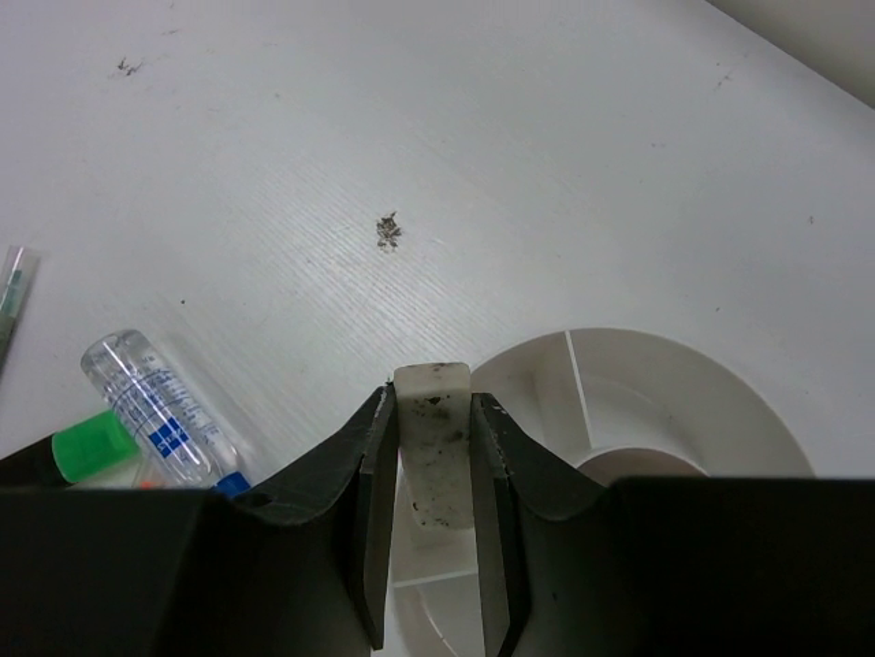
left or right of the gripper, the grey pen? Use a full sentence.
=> To bring the tool in line with the grey pen, nudge it left.
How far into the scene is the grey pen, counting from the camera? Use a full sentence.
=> From the lens, the grey pen is about 29.6 centimeters away.
